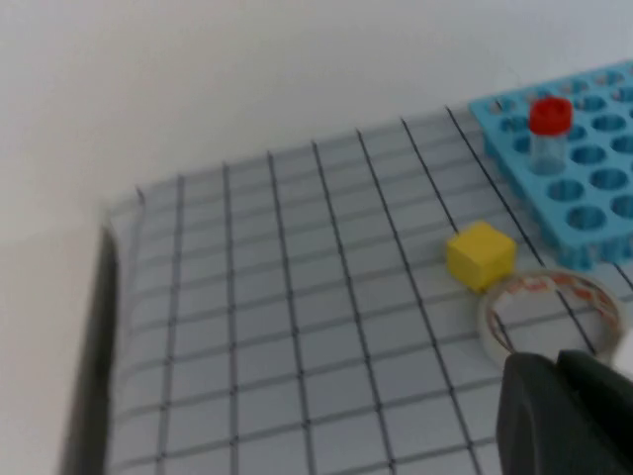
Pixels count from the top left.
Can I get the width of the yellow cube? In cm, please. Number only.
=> 5.3
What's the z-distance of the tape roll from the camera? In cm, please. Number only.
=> 45.2
